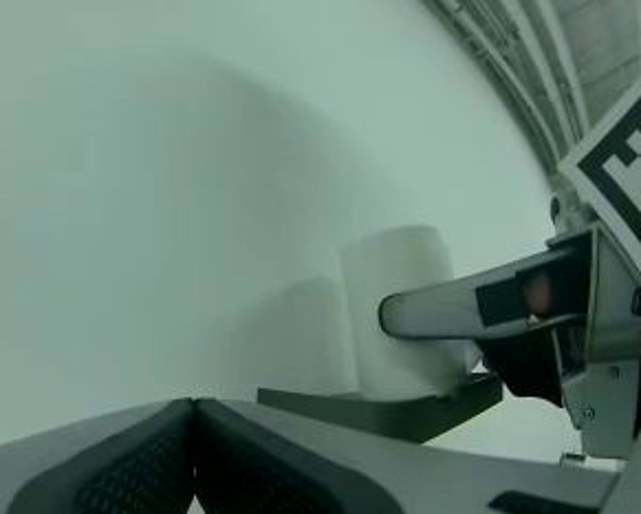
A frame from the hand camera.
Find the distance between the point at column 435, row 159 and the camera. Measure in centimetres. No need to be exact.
Depth: 55 centimetres.

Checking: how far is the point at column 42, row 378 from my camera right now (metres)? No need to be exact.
The depth is 0.11 metres.

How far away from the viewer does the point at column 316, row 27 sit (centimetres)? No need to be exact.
I'd estimate 39 centimetres.

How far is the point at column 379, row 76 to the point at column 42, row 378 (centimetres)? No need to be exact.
roughly 54 centimetres

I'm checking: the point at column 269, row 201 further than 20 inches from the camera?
no

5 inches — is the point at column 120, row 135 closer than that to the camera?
no

